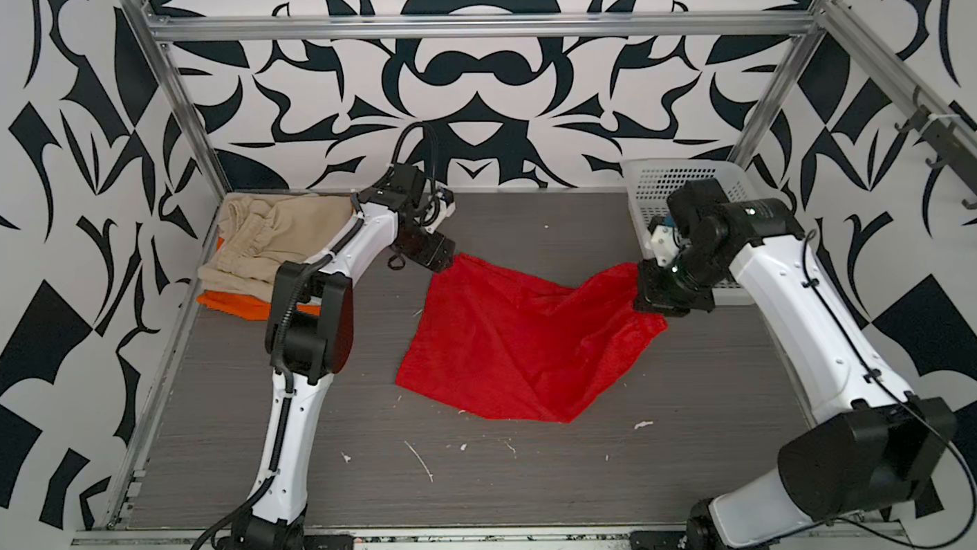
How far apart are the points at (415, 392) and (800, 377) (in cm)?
59.5
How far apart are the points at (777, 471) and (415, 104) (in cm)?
89.1
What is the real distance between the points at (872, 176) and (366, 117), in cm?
92.6
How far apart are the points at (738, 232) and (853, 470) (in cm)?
23.1
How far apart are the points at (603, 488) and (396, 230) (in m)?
0.52
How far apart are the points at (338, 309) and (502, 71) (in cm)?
65.7
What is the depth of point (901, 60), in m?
0.79
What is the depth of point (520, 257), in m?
1.07
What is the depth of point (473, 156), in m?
1.21
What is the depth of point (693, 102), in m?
1.12
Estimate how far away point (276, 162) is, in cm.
121.5
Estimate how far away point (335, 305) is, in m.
0.66
